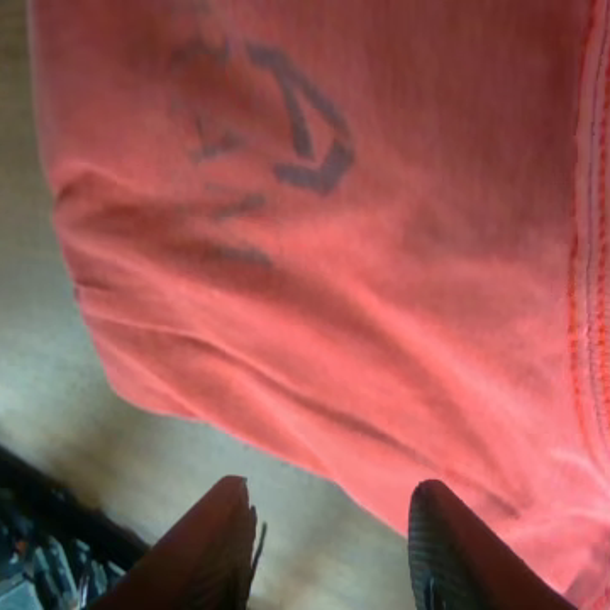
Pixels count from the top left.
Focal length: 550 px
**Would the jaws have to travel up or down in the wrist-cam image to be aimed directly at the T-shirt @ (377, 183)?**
Up.

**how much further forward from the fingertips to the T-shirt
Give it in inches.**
3.7 inches.

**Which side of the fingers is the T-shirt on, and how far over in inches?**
Right 0.5 inches.

